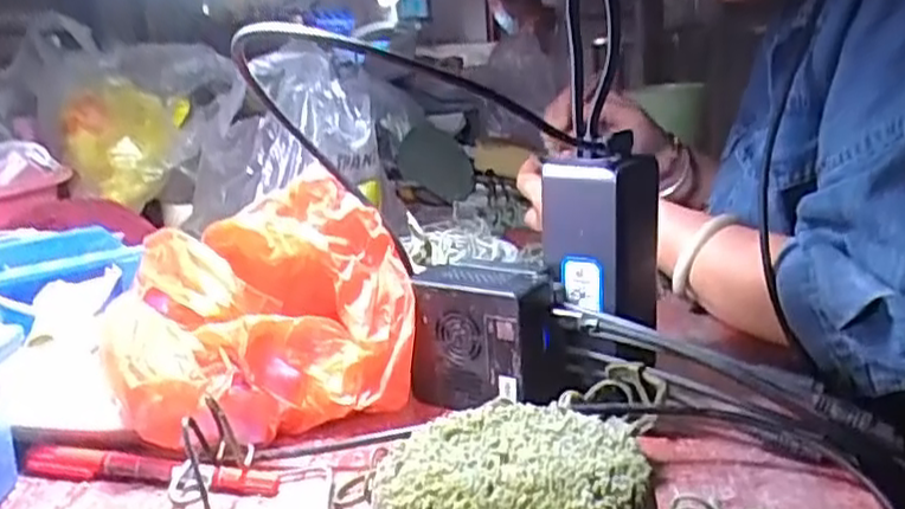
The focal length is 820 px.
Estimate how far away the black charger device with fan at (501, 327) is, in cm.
45.5
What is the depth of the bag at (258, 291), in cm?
45.6
